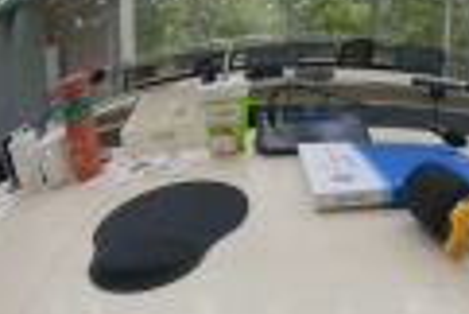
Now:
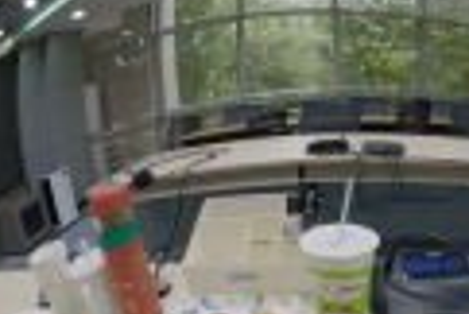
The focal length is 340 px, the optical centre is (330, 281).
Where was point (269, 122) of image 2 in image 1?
[214, 62]
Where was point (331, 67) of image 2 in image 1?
[286, 17]
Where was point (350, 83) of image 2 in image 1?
[307, 33]
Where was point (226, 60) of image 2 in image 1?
[184, 14]
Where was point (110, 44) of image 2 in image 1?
[72, 6]
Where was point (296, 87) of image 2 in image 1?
[252, 37]
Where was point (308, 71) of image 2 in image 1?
[266, 23]
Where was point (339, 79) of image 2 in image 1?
[293, 27]
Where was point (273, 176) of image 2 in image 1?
hidden
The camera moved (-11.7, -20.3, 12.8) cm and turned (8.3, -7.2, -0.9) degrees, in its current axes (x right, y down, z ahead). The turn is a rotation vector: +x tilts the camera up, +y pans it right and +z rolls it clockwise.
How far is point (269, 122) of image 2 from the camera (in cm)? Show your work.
Same point in image 1: (214, 62)
Lens distortion: too large to triangulate
Estimated depth ≈ 236.7 cm
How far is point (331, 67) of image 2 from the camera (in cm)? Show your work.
Same point in image 1: (286, 17)
Lens distortion: too large to triangulate
Estimated depth ≈ 415.7 cm
